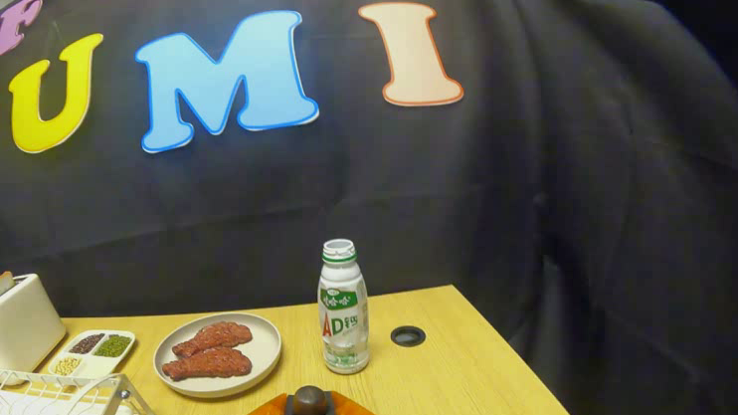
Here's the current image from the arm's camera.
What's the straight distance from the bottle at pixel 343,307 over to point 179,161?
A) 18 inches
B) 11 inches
A
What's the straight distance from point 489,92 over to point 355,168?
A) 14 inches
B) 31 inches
A
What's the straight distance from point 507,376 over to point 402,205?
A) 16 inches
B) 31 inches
A
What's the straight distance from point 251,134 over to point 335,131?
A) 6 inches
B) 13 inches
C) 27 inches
A
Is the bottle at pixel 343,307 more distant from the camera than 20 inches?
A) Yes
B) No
B
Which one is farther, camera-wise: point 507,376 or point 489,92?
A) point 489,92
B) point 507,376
A
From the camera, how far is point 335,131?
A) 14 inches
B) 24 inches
B
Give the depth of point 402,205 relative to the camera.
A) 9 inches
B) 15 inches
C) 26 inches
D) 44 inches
C
